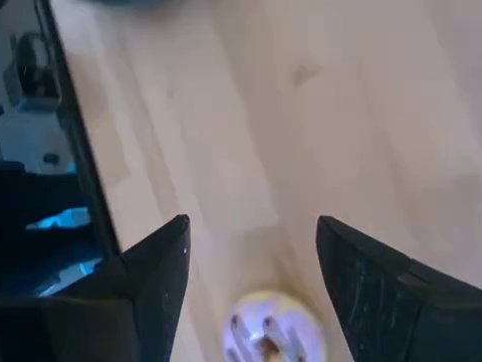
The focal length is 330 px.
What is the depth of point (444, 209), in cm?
20.4
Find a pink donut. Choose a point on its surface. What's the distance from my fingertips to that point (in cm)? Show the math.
Where the fingertips would meet: at (259, 236), depth ≈ 10.9 cm
Pink donut: at (273, 327), depth ≈ 22.6 cm
Ahead = object depth - fingertip depth = 22.6 - 10.9 = 11.7 cm
Right of the fingertips ≈ 2.1 cm
Down from the fingertips ≈ 8.4 cm
Distance = sqrt(ahead^2 + right^2 + down^2) = sqrt(11.7^2 + 2.1^2 + 8.4^2) = 14.6 cm
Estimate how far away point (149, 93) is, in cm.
31.3
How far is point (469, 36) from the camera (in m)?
0.192
